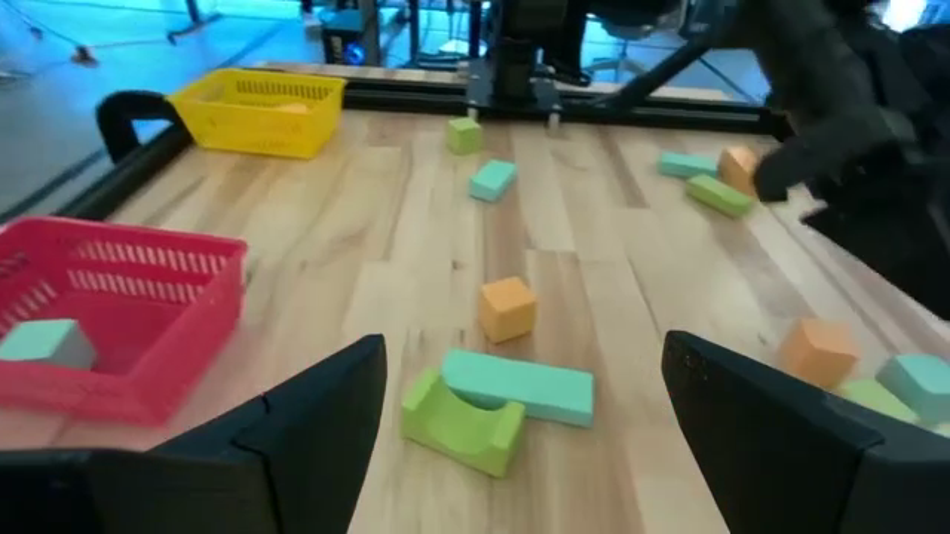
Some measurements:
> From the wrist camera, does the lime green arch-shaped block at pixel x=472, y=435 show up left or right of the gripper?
left
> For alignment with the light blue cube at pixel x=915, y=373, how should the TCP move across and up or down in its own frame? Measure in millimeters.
252 mm to the right, 100 mm down
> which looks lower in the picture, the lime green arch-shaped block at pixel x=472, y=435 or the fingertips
the lime green arch-shaped block at pixel x=472, y=435
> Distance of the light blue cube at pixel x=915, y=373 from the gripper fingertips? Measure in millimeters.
311 mm
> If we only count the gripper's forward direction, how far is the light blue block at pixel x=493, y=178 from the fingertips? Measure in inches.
15.1 in
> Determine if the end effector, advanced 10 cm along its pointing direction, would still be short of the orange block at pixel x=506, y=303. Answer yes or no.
yes
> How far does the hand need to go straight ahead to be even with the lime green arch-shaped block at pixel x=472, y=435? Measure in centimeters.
11.8 cm
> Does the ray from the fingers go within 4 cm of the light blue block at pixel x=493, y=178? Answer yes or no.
yes
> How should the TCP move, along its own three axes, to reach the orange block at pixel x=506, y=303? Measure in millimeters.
7 mm to the right, 72 mm down, 193 mm forward
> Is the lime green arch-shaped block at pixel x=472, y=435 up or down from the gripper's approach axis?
down
